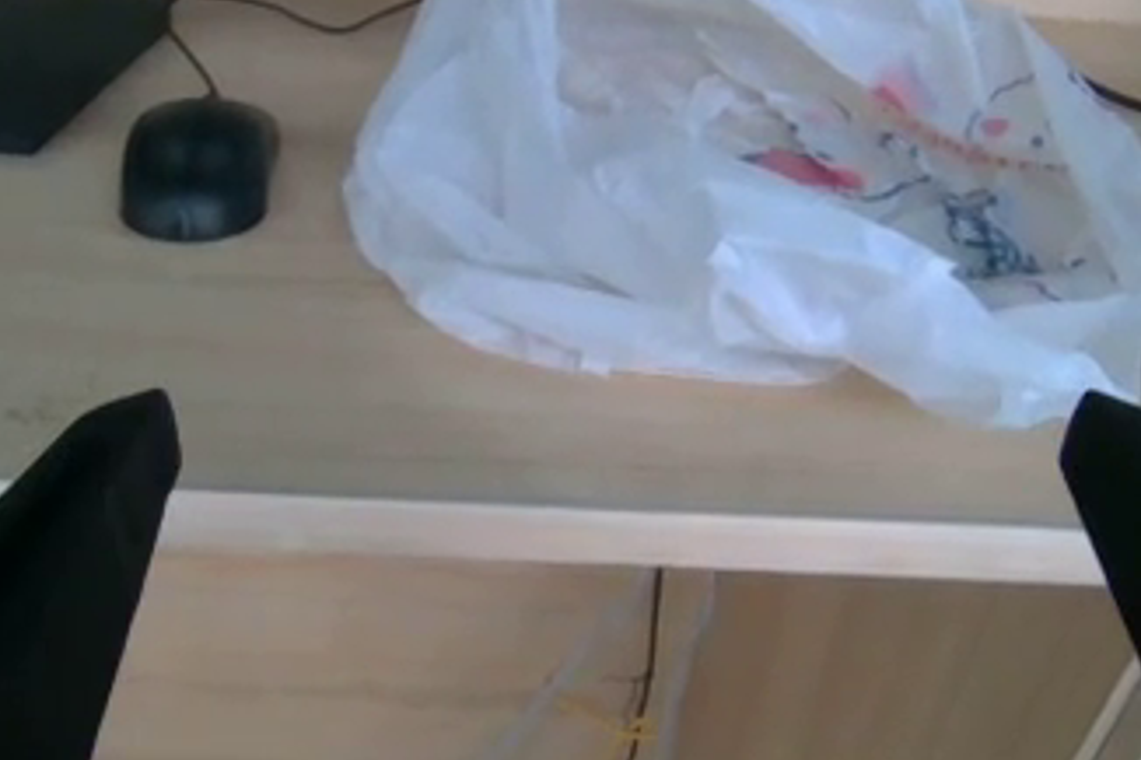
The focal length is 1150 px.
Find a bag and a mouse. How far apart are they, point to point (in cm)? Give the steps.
Bag: at (743, 166), depth ≈ 30.2 cm
Mouse: at (208, 138), depth ≈ 40.3 cm
Offset in the image plane ≈ 17.4 cm
Depth offset = 40.3 − 30.2 = 10.1 cm
Total distance = √(offset in the image plane² + depth offset²) = √(17.4² + 10.1²) = 20.1 cm
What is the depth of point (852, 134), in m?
0.499
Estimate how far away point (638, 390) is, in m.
0.337
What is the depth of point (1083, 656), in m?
0.393
